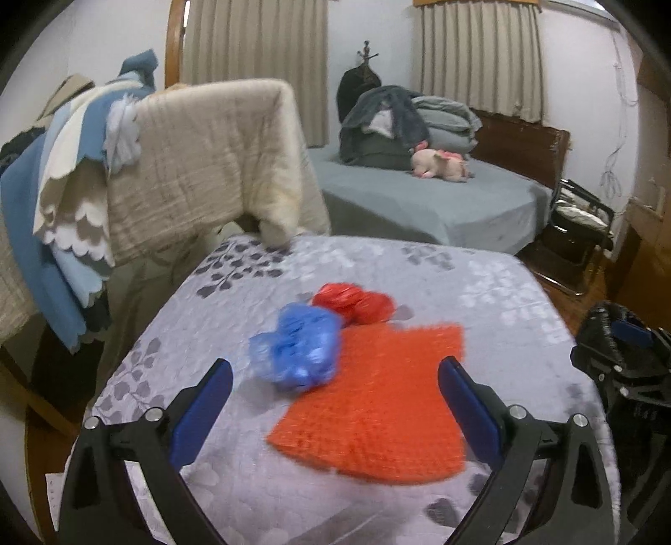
pixel (402,357) z-depth	21.2 cm
pixel (401,149) distance from lens	121.0 cm
farther from viewpoint pixel (420,326) vs pixel (182,435)	pixel (420,326)
extra depth of pixel (511,169) over pixel (532,385)	158.0 cm
depth of pixel (136,367)	21.1 cm
